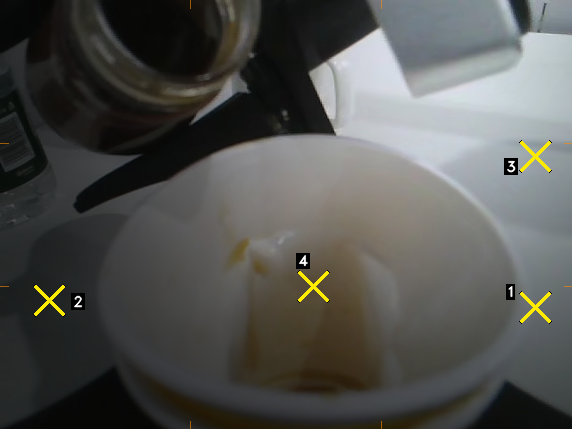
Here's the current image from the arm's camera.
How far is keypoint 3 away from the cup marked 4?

~9.9 inches

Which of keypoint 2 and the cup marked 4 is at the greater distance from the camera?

Looks like keypoint 2.

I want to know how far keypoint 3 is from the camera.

I'd estimate 11.9 inches.

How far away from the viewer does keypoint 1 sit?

Keypoint 1 sits about 8.0 inches away.

